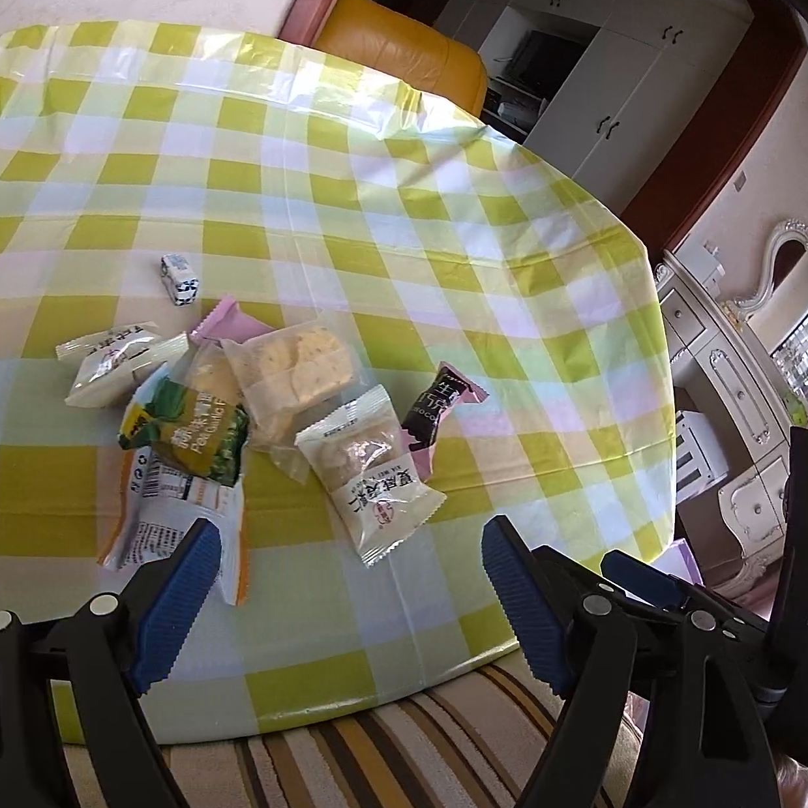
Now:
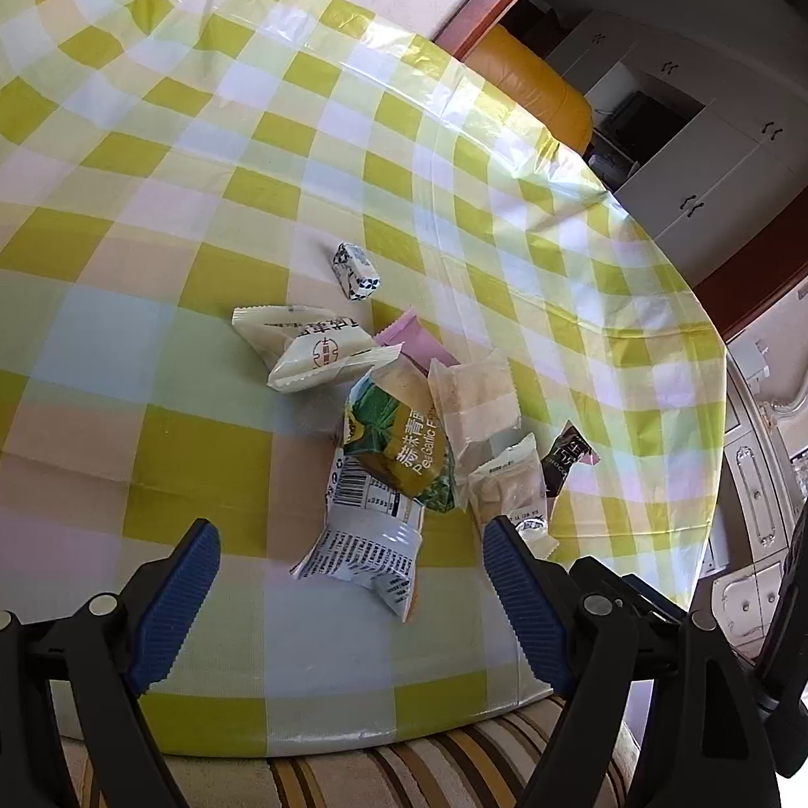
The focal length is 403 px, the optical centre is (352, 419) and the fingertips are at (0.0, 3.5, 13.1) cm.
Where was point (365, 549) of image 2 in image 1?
[158, 534]
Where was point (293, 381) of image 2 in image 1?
[80, 395]
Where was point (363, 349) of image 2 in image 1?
[140, 349]
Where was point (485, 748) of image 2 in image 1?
[373, 736]
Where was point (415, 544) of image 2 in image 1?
[229, 524]
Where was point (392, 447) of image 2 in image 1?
[165, 433]
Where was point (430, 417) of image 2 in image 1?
[231, 395]
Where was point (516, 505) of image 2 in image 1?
[367, 465]
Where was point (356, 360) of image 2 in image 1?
[141, 361]
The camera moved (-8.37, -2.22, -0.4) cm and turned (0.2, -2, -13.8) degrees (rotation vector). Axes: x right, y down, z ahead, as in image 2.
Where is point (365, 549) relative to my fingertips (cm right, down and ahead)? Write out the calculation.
In image 1: (158, 534)
Lens distortion: too large to triangulate
Estimated depth ≈ 14.6 cm
Right of the camera ≈ 0.5 cm
Down from the camera ≈ 4.9 cm
From the fingertips = (right, down, depth) − fingertips = (0.5, 4.9, 14.6) − (0.0, 3.5, 13.1) = (0.5, 1.4, 1.5) cm
Would the fingertips close on that exact spot? maybe
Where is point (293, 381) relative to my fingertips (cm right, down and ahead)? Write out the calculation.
In image 1: (80, 395)
Lens distortion: too large to triangulate
Estimated depth ≈ 15.9 cm
Right of the camera = (x − centre x) × depth / focal length = (293 − 352) × 15.9 / 403 = -2.3 cm
Down from the camera = (y − centre y) × depth / focal length = (381 − 419) × 15.9 / 403 = -1.5 cm
From the fingertips = (right, down, depth) − fingertips = (-2.3, -1.5, 15.9) − (0.0, 3.5, 13.1) = (-2.3, -5.0, 2.8) cm
Would the fingertips close on that exact spot? no
